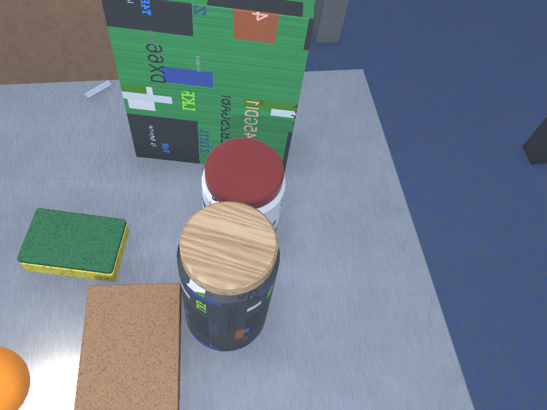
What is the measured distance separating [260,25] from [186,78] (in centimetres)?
9.1

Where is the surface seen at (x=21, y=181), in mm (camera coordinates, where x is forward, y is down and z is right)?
(542, -25, -264)

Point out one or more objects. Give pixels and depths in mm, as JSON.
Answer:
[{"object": "jar", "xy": [227, 273], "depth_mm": 350}, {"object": "sponge", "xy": [74, 244], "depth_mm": 483}]

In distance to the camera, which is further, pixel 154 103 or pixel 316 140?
pixel 316 140

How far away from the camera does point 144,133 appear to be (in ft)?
1.75

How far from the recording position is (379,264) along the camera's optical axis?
20.90 inches

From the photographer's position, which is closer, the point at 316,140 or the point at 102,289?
the point at 102,289

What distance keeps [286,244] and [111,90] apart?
28.5 cm

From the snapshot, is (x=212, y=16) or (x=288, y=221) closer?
(x=212, y=16)

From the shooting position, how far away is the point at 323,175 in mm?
582

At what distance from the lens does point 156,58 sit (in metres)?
0.45

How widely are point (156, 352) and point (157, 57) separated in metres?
0.25

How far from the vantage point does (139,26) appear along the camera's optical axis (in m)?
0.42

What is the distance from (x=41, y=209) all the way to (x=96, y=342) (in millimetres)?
145

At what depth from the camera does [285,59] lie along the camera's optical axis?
435 mm

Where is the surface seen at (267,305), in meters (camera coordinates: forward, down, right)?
(0.419, 0.082, -0.005)

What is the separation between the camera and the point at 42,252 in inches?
18.74

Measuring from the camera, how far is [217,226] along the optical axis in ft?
1.21
